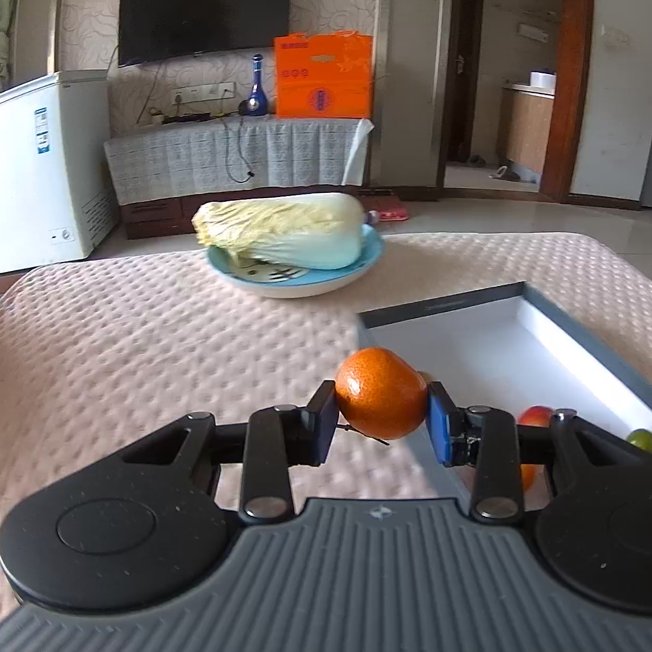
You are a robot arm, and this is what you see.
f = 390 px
Suppose a sound pulse were emitted from the camera. Which would it hit sooner, the orange at (380, 392) or the cabbage? the orange
Going from the bottom of the image toward the top, which do you get to later: the cabbage or the orange at (380, 392)? the cabbage
Cropping slivers off the image's lower edge, which object is lost sooner, the cabbage or the orange at (380, 392)? the orange
